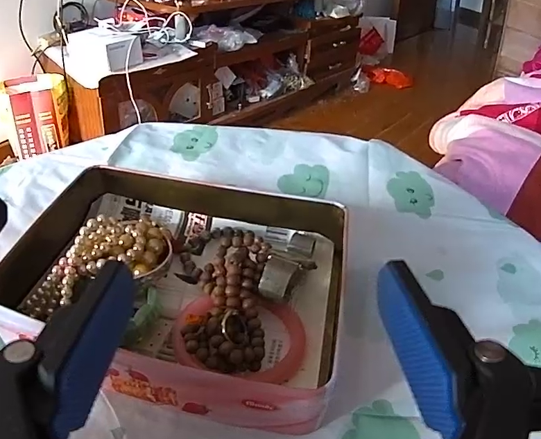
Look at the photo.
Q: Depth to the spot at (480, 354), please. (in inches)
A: 3.1 in
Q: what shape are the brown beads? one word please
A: round
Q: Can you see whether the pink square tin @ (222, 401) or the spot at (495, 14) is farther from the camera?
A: The spot at (495, 14)
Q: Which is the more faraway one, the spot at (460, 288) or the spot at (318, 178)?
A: The spot at (318, 178)
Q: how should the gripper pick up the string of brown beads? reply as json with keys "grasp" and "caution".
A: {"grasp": "pinch a bunch of the beads gently from above and lift slowly", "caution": "don't yank, the string could snap or snag on the things around it"}
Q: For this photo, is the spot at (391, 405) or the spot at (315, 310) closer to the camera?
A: The spot at (391, 405)
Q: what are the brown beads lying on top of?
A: a pink ring and some newspaper
